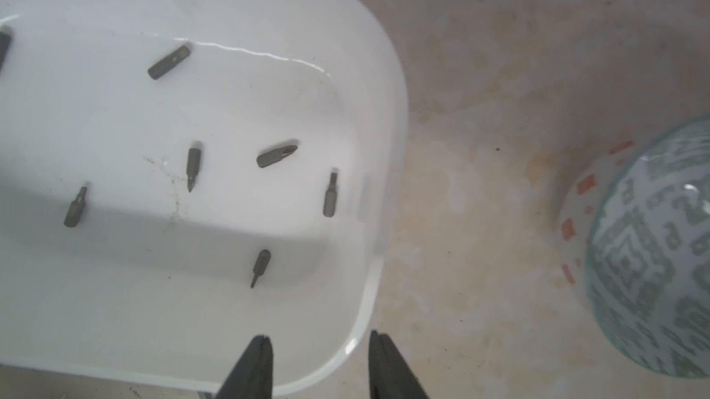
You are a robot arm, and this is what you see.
Which way should I jog the tool to line it up with the grey-green patterned bowl located at (x=669, y=238), left or right?
Answer: Right.
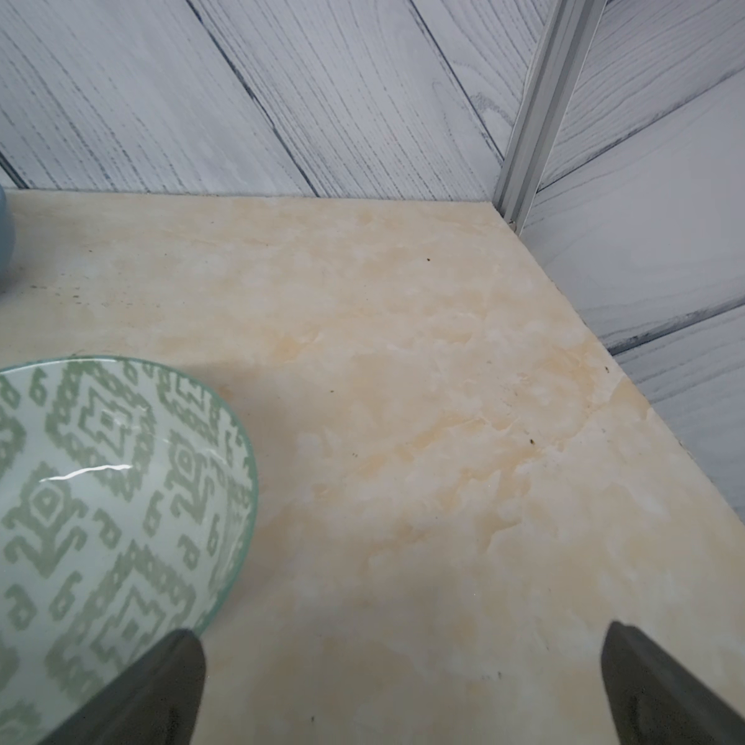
Which way should I jog the tool to line it up with the grey-green patterned bowl located at (x=38, y=513), left or right?
Answer: Left.
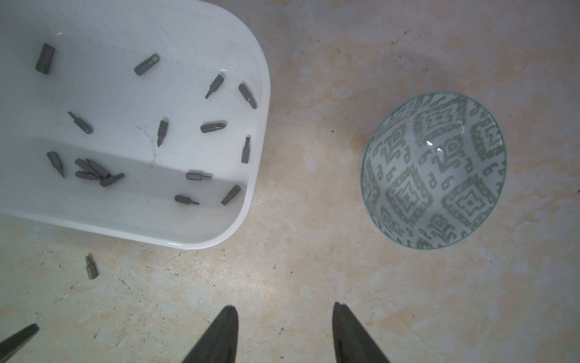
Which way should I jog the tool to line it up with the grey-green patterned bowl located at (x=433, y=168), left or right?
Answer: Right.
